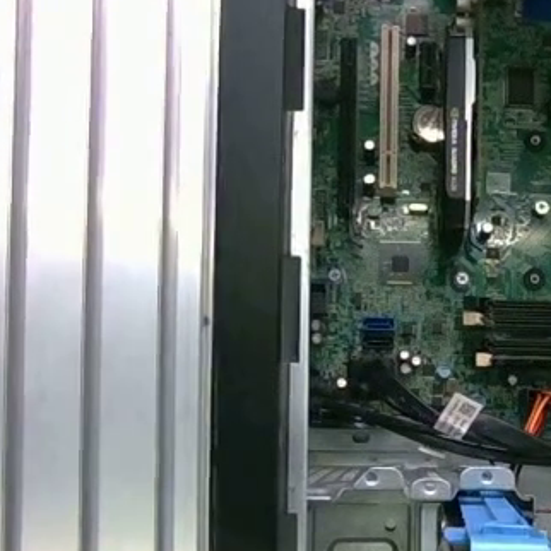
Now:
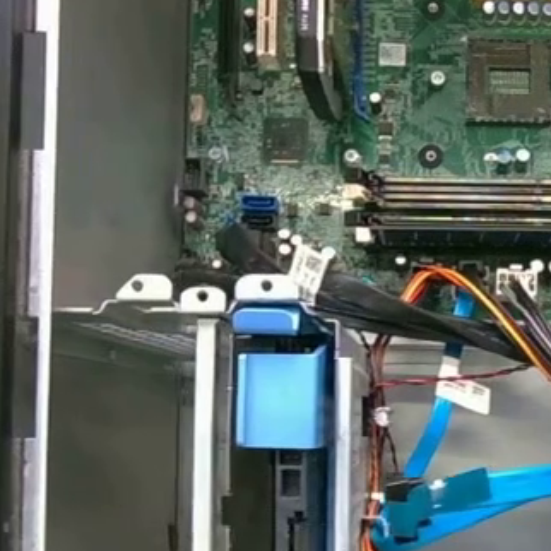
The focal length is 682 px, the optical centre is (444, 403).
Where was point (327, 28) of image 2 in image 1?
[474, 189]
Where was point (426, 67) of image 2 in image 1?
[530, 196]
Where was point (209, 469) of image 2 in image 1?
out of view
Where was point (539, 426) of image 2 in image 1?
out of view
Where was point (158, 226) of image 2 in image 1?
hidden
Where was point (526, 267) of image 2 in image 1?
out of view
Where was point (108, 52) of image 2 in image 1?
hidden
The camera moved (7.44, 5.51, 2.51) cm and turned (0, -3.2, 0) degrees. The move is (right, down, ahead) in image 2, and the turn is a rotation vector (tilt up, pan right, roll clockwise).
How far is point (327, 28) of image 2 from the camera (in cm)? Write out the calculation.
Same point in image 1: (474, 189)
Lens distortion: small
With the camera's turn undone = (474, 189) rotated by (0, 3.2, 0) degrees = (512, 188)
Shift in x = 512 - 327 = 185 px
Pixels from centre = 512 - 444 = 68 px
Depth = (focal length * move right - pixels from centre * move ahead) / shift = (682 * 7.44 - 68 * 2.51) / 185 = (5074.08 - 170.68) / 185 = 4903.4 / 185 = 26.5 cm
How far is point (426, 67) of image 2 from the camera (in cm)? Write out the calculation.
Same point in image 1: (530, 196)
Lens distortion: small
With the camera's turn undone = (530, 196) rotated by (0, 3.2, 0) degrees = (569, 194)
Shift in x = 569 - 426 = 143 px
Pixels from centre = 569 - 444 = 125 px
Depth = (focal length * move right - pixels from centre * move ahead) / shift = (682 * 7.44 - 125 * 2.51) / 143 = (5074.08 - 313.75) / 143 = 4760.33 / 143 = 33.3 cm
